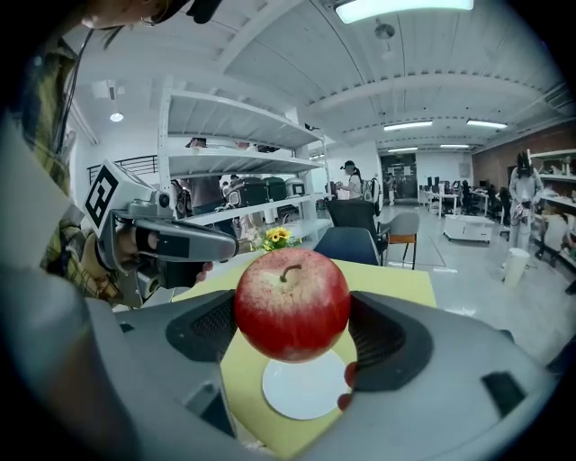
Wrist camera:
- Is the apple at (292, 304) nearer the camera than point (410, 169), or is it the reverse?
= apple at (292, 304)
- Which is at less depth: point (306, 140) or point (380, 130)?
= point (306, 140)
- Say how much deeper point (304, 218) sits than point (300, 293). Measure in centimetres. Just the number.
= 248
